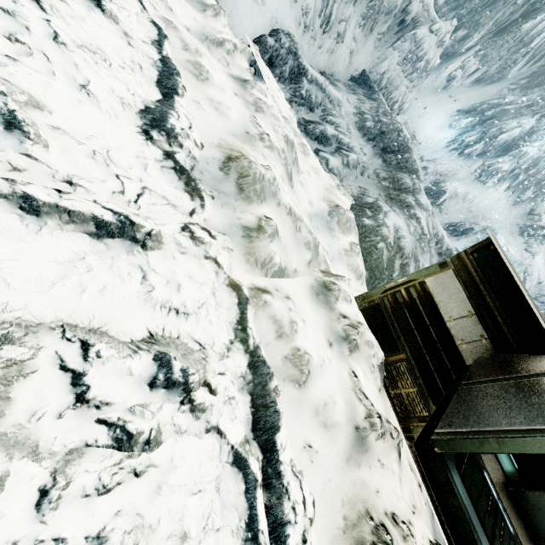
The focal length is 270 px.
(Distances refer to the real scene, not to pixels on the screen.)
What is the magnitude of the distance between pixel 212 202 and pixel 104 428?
3.86 metres

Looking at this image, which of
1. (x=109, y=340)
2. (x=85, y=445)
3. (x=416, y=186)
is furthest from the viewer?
(x=416, y=186)

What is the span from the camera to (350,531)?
408 cm

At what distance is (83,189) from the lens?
3.24 meters

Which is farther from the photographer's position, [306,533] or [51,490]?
[306,533]

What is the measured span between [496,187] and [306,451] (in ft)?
99.8

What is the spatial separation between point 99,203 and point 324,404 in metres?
4.68

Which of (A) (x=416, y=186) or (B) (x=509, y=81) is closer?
(A) (x=416, y=186)

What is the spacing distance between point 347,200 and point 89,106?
375 inches

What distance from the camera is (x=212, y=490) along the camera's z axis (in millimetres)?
2975

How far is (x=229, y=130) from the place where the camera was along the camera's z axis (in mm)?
6574

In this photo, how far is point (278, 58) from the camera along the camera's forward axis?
12.1 meters

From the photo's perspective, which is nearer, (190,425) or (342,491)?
(190,425)

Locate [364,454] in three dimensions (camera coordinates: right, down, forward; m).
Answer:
(1.70, 3.35, 5.03)

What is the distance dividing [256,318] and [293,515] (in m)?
2.62

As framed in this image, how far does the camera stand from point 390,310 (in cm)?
717

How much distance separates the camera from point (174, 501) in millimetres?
2604

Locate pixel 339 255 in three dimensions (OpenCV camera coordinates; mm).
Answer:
(2231, -583, 9094)

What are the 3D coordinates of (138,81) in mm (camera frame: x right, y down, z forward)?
(-2472, -3524, 5023)

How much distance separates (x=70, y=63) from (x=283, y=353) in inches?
211

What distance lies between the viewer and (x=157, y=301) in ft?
11.3

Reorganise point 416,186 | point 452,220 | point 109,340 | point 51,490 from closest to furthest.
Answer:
point 51,490
point 109,340
point 416,186
point 452,220

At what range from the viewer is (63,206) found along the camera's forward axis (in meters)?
2.91
